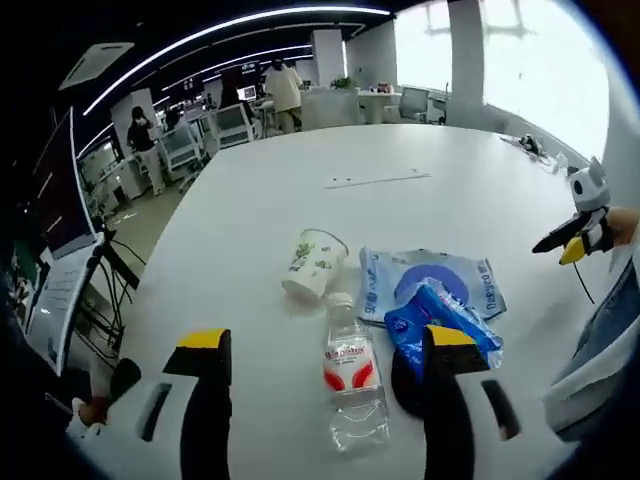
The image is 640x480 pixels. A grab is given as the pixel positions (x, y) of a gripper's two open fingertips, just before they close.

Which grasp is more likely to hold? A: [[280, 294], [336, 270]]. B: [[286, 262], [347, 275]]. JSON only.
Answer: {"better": "B", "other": "finger_hits_object"}

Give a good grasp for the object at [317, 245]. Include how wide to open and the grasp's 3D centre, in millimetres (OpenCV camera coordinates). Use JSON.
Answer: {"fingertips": [[288, 261], [343, 276]], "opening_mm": 82, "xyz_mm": [-16, 41, 279]}

